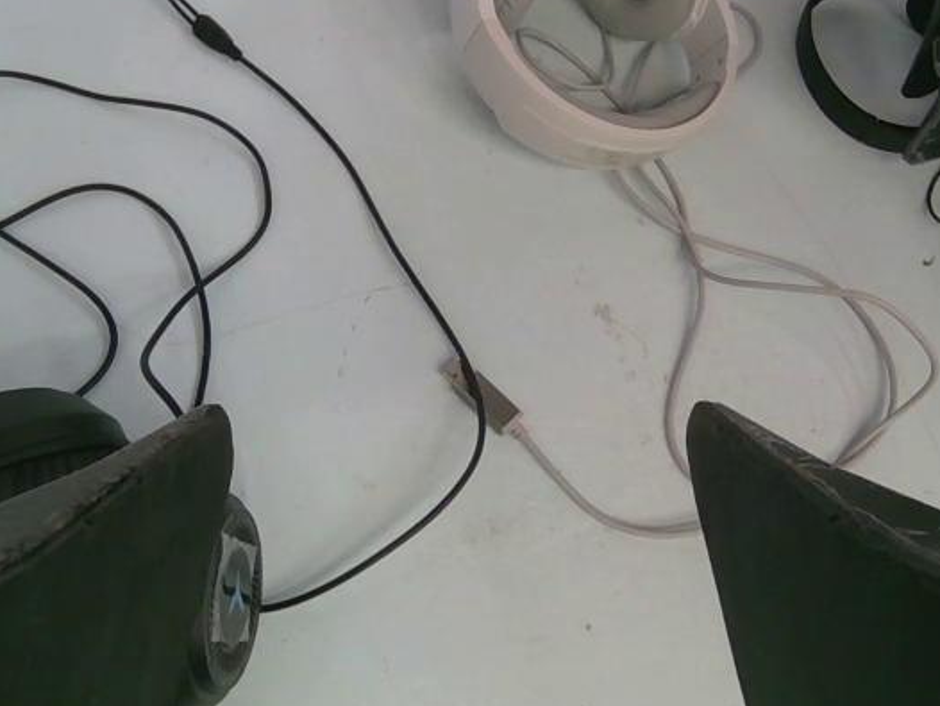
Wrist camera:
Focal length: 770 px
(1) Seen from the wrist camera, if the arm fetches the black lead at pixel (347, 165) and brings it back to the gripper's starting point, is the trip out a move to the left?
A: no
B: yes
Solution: B
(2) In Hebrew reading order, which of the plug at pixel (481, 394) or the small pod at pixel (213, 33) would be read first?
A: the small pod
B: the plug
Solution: B
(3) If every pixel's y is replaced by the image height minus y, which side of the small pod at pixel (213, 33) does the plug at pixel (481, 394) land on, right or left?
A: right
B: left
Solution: A
